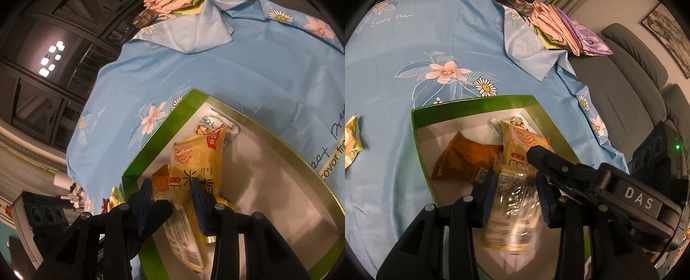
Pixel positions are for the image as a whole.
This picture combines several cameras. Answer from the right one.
Query: From this vantage point, how far off is the green box located at (474, 107), in inches?
Result: Around 6.7 inches
Query: Does the camera see the spot at (495, 104) at a greater distance than the orange packet located at (461, 159)? (yes/no)
Result: Yes
Query: Give me the range from the camera to the spot at (477, 180). (in inches)
Result: Around 5.4 inches
Query: Checking: how far is the spot at (416, 94) from my camera right now, in inches?
Result: Around 7.2 inches
Query: Determine whether the spot at (483, 77) is positioned at a distance of less than 9 inches from the camera. (yes/no)
Result: No
Query: Distance from camera: which is greater, the spot at (531, 195) or the spot at (585, 184)?
Result: The spot at (531, 195)
Query: Next, the distance between the green box located at (474, 107) and the orange packet located at (461, 159). (in inches)
Result: Around 3.0 inches
